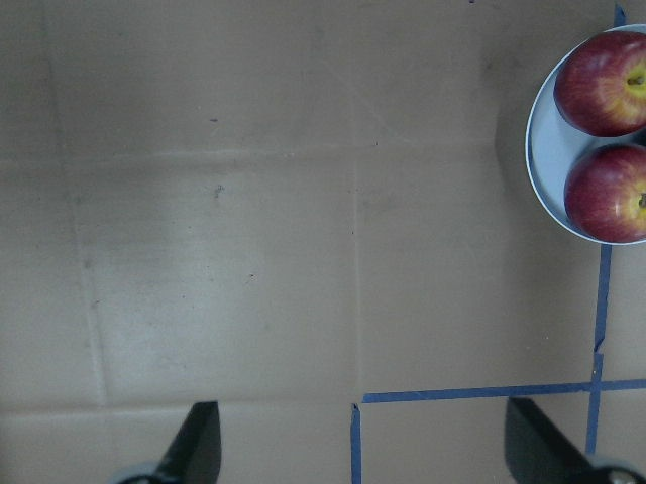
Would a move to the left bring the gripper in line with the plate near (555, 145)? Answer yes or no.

no

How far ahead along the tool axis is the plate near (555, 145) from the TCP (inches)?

10.2 inches

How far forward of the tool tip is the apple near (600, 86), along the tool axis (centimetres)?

19.3 centimetres

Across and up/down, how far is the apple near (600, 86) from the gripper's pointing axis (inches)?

7.2 inches to the right and 6.0 inches up

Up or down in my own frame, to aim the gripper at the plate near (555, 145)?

up

